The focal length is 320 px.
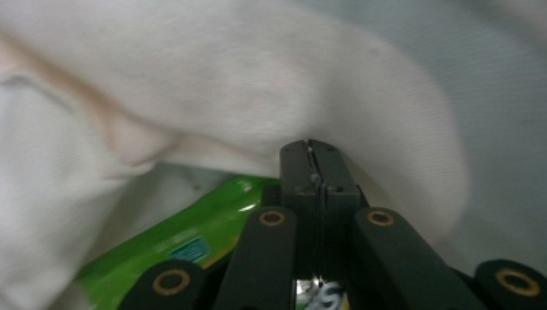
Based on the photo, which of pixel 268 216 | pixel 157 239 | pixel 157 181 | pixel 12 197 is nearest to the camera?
pixel 268 216

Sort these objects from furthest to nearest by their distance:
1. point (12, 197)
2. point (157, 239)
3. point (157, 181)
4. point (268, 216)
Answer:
point (157, 181) → point (157, 239) → point (12, 197) → point (268, 216)

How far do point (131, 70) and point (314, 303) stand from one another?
10.2 cm

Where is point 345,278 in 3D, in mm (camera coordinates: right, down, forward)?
(19, 32, 83)

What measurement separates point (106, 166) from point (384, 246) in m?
0.085

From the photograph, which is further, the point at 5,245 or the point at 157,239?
the point at 157,239

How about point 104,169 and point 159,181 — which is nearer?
point 104,169

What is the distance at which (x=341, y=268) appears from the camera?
8.2 centimetres

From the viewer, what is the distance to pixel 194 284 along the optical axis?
0.185 feet

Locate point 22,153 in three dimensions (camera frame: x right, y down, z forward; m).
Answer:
(-0.078, 0.000, 0.099)

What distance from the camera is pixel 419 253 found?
0.198 feet

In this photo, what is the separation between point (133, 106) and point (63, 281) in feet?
0.217

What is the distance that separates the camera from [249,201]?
0.392 ft

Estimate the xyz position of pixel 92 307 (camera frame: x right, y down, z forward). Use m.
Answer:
(-0.063, 0.053, 0.112)

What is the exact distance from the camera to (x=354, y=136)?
0.086 m

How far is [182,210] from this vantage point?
133 mm

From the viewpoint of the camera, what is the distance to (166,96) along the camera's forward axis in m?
0.096

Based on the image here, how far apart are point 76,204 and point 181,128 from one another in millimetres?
39

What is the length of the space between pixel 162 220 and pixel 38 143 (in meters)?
0.057

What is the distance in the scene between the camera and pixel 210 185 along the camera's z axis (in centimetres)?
14.4

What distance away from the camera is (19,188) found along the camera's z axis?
9.5 cm

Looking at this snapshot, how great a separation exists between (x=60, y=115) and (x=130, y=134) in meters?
0.024

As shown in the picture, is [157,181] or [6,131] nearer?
[6,131]
